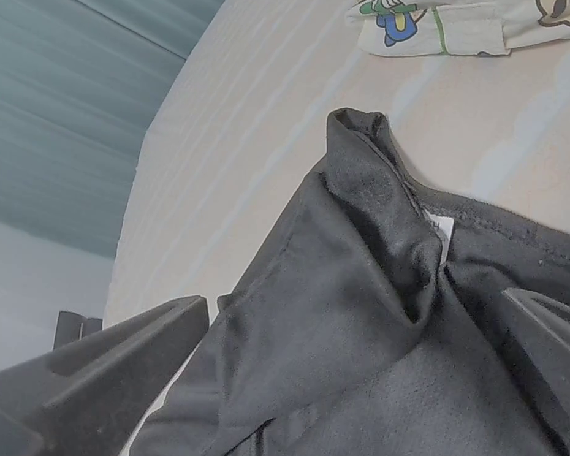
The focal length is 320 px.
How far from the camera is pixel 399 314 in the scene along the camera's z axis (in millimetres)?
124

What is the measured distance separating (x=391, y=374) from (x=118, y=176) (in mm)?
2081

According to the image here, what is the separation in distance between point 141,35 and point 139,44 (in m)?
0.055

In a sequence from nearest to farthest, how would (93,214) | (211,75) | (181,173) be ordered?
1. (181,173)
2. (211,75)
3. (93,214)

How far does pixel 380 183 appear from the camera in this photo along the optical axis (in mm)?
154

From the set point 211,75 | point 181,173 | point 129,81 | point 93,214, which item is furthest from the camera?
point 93,214

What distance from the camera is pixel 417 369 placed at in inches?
4.80

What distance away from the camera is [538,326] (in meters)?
0.067

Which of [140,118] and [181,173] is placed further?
[140,118]

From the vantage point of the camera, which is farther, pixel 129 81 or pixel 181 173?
pixel 129 81

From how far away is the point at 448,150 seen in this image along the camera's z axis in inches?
5.37

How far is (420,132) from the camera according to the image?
15.2 centimetres

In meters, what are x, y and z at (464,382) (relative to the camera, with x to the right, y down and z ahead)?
(0.062, 0.060, 0.104)

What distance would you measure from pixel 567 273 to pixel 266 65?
0.373m

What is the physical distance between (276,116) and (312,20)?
0.393ft

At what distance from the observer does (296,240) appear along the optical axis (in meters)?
0.204

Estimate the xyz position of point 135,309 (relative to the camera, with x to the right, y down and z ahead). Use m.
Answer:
(-0.263, 0.150, 0.561)

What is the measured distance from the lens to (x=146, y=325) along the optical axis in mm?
81

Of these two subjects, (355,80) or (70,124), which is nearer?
(355,80)

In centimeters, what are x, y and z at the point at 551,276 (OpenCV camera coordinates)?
(9.0, 2.2, 8.9)

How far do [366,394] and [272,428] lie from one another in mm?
75

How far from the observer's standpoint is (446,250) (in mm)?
126

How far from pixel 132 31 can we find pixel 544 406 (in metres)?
1.710
